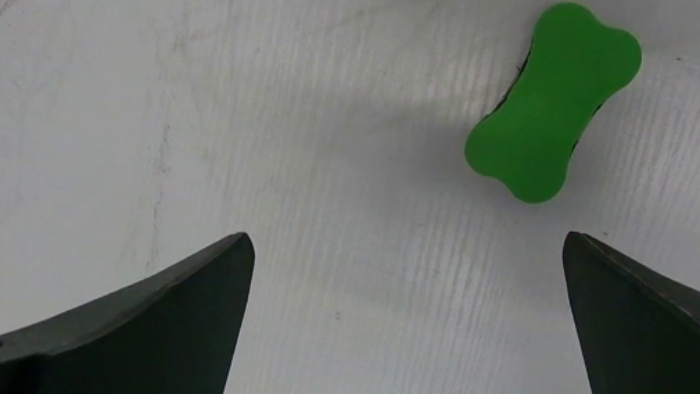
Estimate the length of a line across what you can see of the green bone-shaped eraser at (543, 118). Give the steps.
Physical size ~ 6.8 cm
Edge pixels: (504, 184), (601, 23)
Apparent size = sqrt((601 - 504)**2 + (184 - 23)**2) = 188 px
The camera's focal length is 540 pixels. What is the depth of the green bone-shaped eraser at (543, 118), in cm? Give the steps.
Depth = focal length * physical size / apparent size = 540 * 6.8 / 188 = 19.5 cm
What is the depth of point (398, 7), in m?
0.23
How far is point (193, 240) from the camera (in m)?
0.27
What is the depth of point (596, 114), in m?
0.21
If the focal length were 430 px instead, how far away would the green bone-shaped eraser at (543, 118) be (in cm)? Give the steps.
Depth = focal length * physical size / apparent size = 430 * 6.8 / 188 = 15.6 cm
